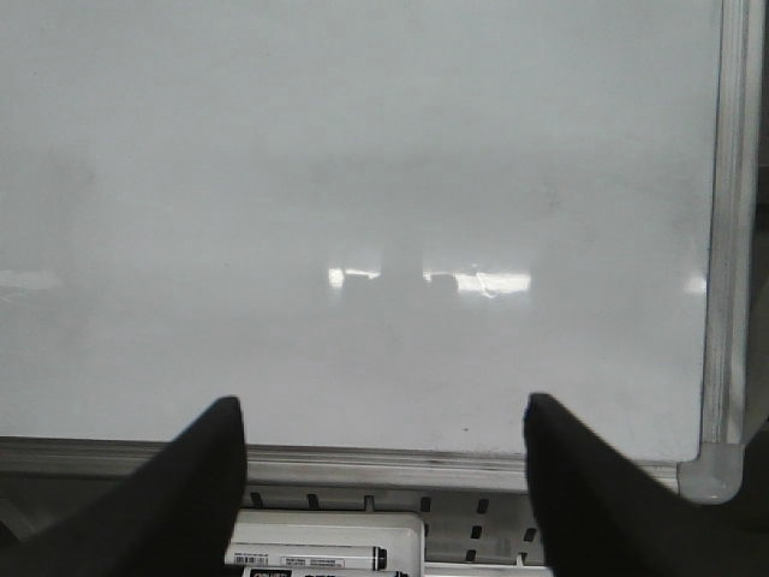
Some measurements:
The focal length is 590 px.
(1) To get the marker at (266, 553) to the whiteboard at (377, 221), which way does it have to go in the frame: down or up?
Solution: Up
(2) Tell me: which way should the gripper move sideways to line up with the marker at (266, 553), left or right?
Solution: Left
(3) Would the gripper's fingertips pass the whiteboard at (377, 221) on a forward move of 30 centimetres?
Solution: Yes
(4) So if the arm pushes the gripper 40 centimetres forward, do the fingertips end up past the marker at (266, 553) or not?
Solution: Yes
